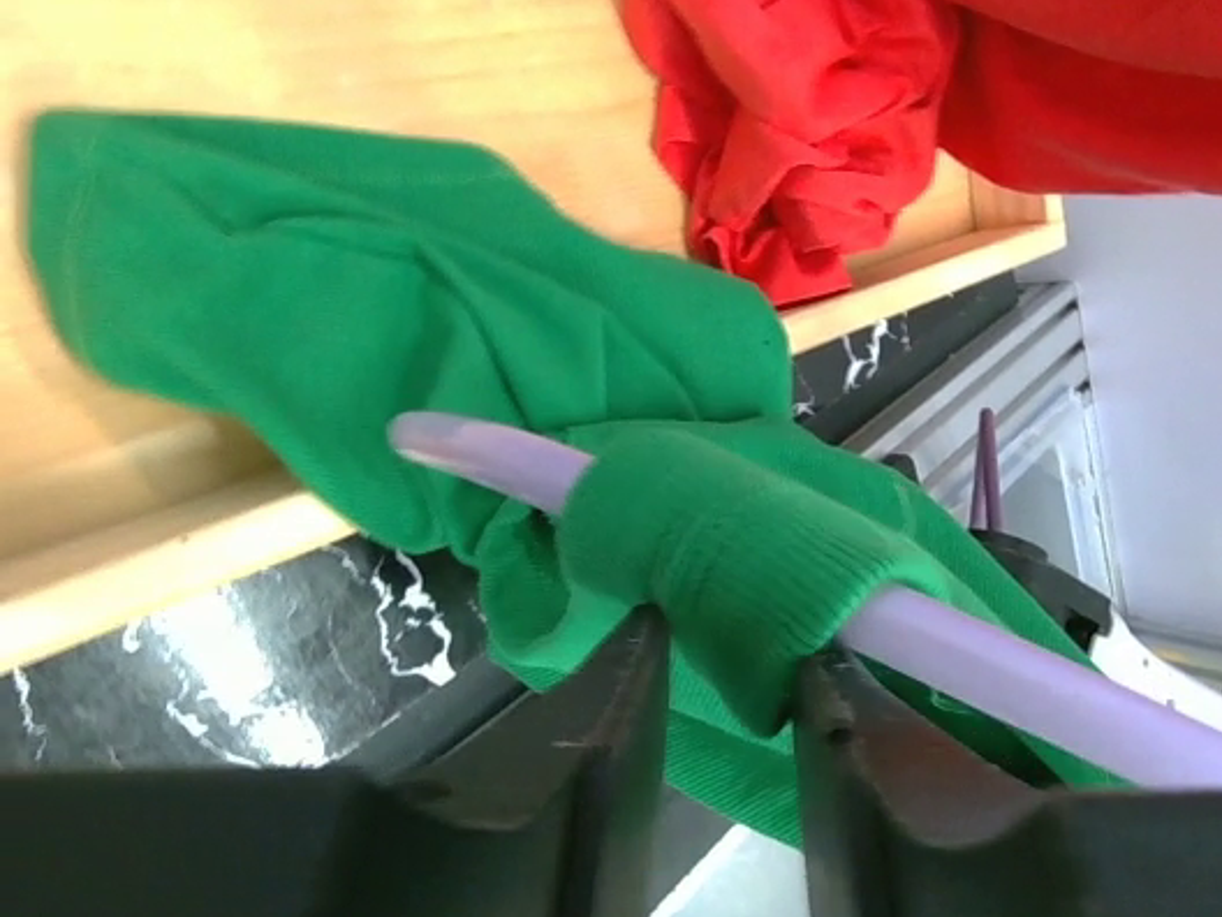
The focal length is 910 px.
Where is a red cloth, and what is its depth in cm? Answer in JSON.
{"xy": [799, 63], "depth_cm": 32.7}
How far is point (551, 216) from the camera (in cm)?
27.4
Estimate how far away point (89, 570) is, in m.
0.214
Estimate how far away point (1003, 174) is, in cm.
38.2
